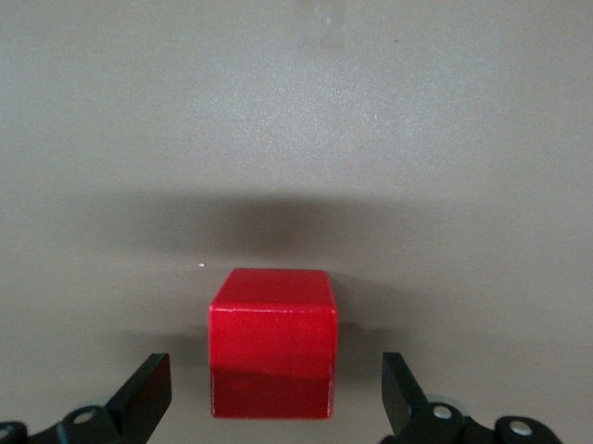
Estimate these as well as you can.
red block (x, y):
(271,342)
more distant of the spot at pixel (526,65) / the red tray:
not in frame
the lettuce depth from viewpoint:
not visible
